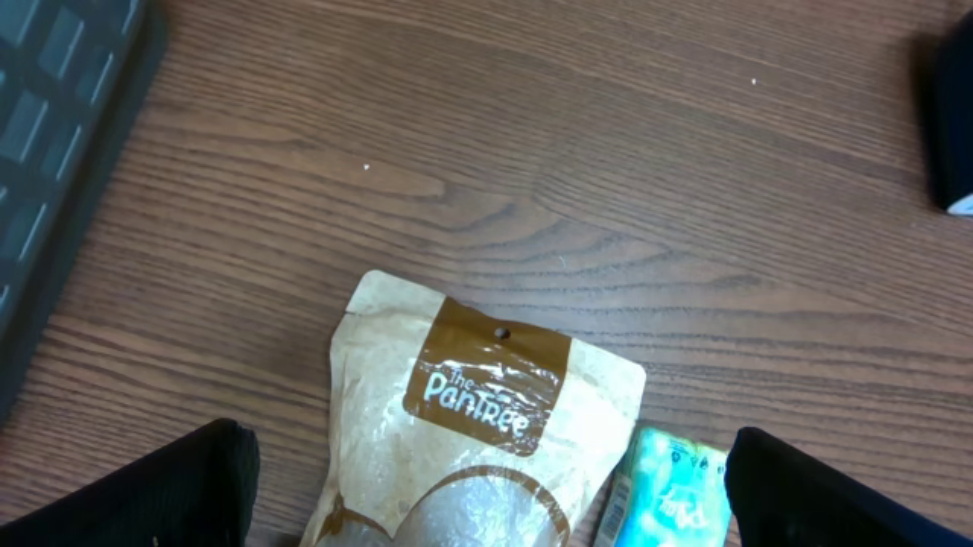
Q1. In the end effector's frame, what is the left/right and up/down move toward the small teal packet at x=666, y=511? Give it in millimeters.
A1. 84 mm to the right, then 128 mm down

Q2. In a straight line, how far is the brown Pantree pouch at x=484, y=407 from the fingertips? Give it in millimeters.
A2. Around 137 mm

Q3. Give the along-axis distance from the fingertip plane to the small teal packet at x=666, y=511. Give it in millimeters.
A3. Around 86 mm

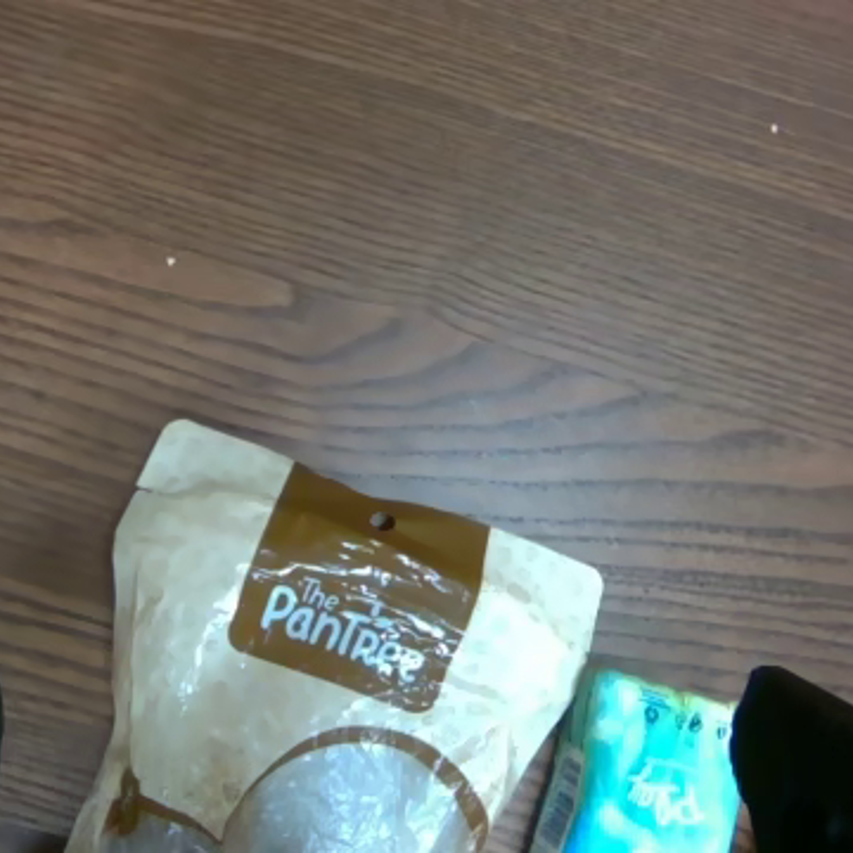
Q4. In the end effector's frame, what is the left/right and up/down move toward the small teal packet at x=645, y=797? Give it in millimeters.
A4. 86 mm to the right, then 128 mm down

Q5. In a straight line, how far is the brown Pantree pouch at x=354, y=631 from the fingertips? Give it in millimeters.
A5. Around 137 mm

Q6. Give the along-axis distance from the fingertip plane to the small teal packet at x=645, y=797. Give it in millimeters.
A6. Around 87 mm

